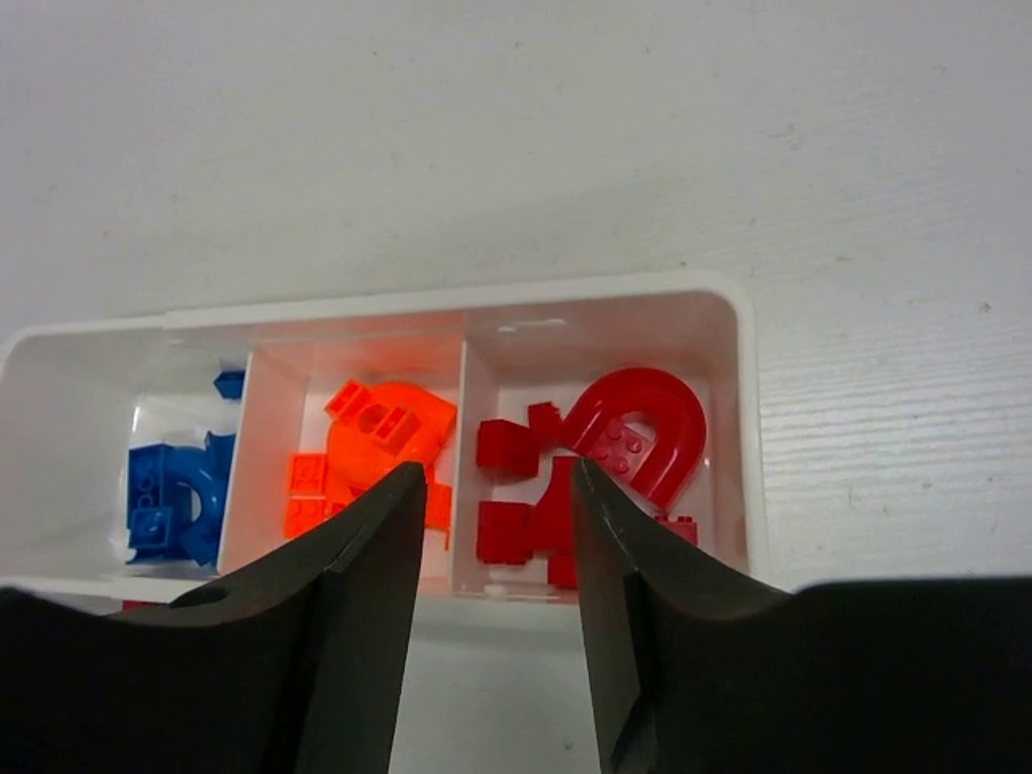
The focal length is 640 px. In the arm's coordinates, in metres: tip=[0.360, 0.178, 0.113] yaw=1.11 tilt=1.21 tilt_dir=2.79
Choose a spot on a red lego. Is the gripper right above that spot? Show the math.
Red lego: at (503, 544)
Going straight down, the gripper lands at: (577, 520)
Offset right in the image ~ -0.021 m
Offset up in the image ~ -0.009 m
Image right, in the arm's axes = (cos(yaw), sin(yaw)) = (cos(1.11), sin(1.11)) = (0.445, 0.896)
Image up, in the arm's axes = (-sin(yaw), cos(yaw)) = (-0.896, 0.445)
Move = offset right * image right + offset up * image up = -0.021 * (0.445, 0.896) + (-0.009) * (-0.896, 0.445) = (-0.001, -0.023) m
New position = tip + move = (0.360, 0.178) + (-0.001, -0.023) = (0.359, 0.155) m
Length of the move = sqrt((-0.001)**2 + (-0.023)**2) = 0.023 m
Lined up (within 0.02 m)? 0.023 >= 0.02, so no
